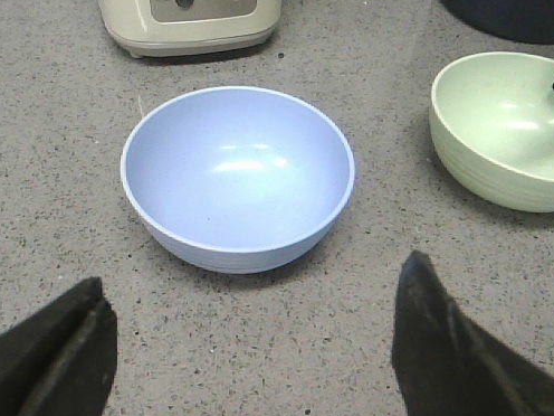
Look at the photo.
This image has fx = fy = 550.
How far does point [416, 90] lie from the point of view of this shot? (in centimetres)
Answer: The depth is 45.6 cm.
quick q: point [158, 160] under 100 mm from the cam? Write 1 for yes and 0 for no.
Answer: 0
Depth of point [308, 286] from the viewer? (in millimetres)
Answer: 326 mm, roughly.
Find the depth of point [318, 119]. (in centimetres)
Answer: I'd say 34.5 cm.
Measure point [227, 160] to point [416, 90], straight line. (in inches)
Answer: Looks like 7.3 in.
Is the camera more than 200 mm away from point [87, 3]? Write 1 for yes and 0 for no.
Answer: 1
